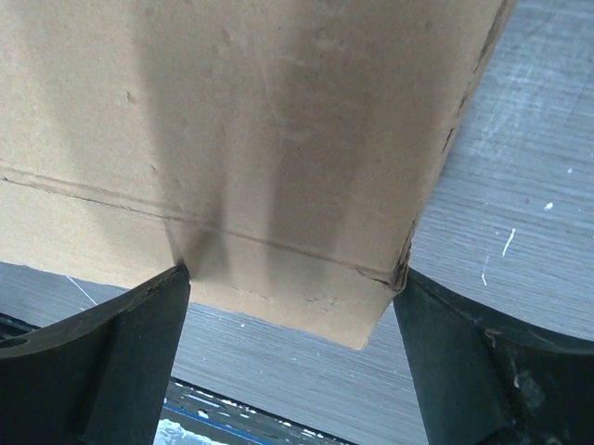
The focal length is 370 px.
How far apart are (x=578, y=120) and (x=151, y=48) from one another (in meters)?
0.152

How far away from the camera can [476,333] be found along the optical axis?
8.0cm

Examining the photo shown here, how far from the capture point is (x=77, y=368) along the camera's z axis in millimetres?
74

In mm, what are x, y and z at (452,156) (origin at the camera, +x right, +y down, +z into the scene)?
(70, -31, 158)

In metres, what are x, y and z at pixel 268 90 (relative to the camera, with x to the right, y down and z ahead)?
(-0.006, -0.037, 0.099)

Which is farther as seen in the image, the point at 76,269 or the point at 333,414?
the point at 333,414

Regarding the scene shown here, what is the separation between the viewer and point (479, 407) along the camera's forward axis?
7.9cm

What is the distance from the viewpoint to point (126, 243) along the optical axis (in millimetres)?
150

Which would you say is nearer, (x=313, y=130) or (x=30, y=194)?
(x=313, y=130)

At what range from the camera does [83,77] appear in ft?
0.360

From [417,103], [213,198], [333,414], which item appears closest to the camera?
[417,103]

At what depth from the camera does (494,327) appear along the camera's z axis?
8.0 centimetres

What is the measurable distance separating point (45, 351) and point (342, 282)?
0.094 m

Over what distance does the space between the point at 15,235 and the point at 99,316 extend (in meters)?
0.107

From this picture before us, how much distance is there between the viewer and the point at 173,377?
37.2 centimetres

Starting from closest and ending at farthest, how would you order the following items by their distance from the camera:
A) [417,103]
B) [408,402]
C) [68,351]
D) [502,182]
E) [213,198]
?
[68,351], [417,103], [213,198], [502,182], [408,402]

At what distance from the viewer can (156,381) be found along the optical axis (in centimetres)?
11.5

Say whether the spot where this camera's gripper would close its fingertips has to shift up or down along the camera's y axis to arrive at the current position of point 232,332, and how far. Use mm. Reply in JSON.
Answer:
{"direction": "down", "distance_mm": 66}

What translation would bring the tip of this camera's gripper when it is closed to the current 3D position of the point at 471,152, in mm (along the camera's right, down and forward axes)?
(79, -50, 6)

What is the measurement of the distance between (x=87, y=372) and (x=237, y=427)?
373mm

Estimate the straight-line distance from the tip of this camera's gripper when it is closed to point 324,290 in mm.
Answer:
19

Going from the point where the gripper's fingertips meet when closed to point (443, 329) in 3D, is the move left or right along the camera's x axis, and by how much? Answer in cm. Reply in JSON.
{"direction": "right", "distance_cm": 4.3}

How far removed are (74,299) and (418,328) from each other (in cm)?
32.3

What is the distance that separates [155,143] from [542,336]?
116 mm

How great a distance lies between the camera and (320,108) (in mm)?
99

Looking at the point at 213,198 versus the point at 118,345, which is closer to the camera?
the point at 118,345

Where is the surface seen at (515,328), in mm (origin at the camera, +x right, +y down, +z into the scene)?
(49, 23, 80)
